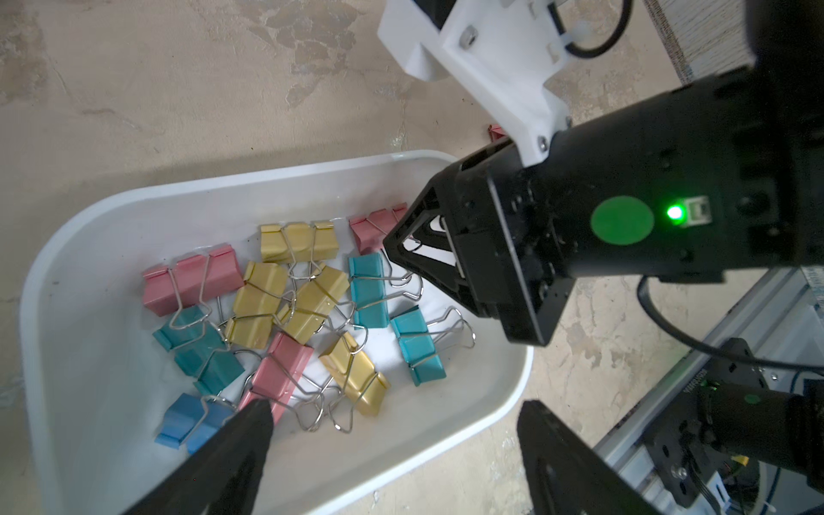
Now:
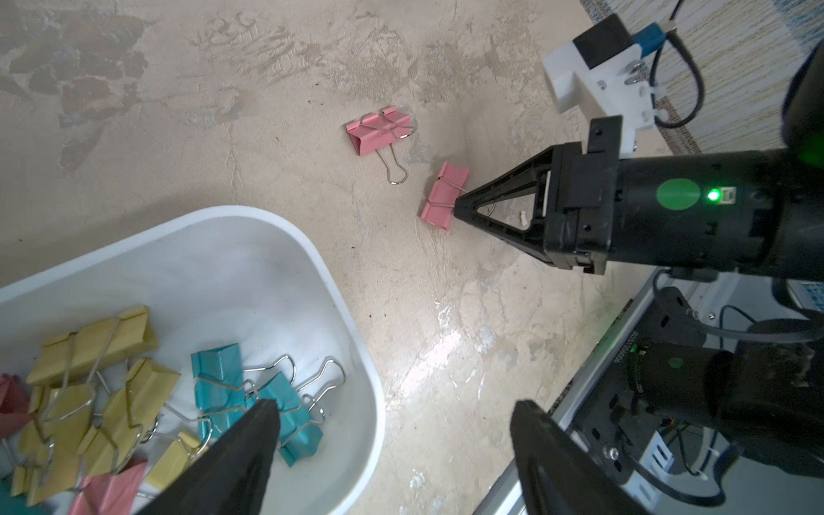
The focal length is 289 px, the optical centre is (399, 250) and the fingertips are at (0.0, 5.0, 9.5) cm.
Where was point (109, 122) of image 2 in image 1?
[323, 78]
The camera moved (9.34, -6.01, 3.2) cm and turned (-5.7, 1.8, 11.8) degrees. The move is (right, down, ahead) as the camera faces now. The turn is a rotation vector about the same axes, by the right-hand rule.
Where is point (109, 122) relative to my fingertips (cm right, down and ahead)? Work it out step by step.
Same point in image 1: (323, 78)
Lens distortion: small
With the camera's turn undone = (323, 78) rotated by (5.7, -1.8, -11.8) degrees = (269, 57)
Parallax in x = 269 - 109 = 160 px
Pixels from centre = 269 - 399 = -130 px
Depth = (focal length * move right - pixels from centre * move ahead) / parallax = (289 * 9.34 - (-130) * 3.2) / 160 = (2699.26 - (-416)) / 160 = 3115.26 / 160 = 19.5 cm
Right of the camera ≈ -19.7 cm
Down from the camera ≈ -8.1 cm
Offset = (right, down, depth) - fingertips = (-19.7, -8.1, 19.5) - (0.0, 5.0, 9.5) = (-19.7, -13.1, 10.0) cm
Between the fingers? no
